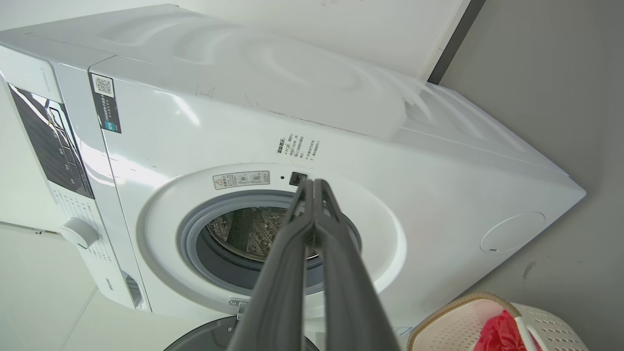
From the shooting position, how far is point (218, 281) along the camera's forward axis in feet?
1.72

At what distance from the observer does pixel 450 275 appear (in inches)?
19.45

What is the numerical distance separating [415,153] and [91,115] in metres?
0.38

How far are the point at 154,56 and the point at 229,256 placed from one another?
44.6cm

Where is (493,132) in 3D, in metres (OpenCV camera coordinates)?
(0.368, -0.081, 0.475)

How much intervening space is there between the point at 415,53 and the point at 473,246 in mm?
650

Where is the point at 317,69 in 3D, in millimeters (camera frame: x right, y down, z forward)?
(15, -208, 483)

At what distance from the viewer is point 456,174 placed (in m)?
0.33

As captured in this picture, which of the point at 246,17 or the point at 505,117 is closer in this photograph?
the point at 505,117

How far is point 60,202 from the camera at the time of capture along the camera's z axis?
14.33 inches

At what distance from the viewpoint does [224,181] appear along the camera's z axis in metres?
0.35

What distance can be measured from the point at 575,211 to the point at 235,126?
1.867 ft

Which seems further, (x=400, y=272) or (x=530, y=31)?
(x=530, y=31)

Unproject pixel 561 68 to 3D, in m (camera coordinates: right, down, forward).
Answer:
(0.506, -0.209, 0.457)

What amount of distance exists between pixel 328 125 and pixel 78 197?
0.39 m

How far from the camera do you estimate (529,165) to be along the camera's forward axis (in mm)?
379

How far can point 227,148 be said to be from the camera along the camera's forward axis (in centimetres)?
29.1

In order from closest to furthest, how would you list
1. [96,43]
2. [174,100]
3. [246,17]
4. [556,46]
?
[174,100] → [96,43] → [556,46] → [246,17]

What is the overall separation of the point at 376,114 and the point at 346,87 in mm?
109

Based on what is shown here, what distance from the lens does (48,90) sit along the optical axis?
0.25m

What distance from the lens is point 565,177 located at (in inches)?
15.14

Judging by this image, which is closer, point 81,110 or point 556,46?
point 81,110

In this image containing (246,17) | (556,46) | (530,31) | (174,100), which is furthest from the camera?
(246,17)
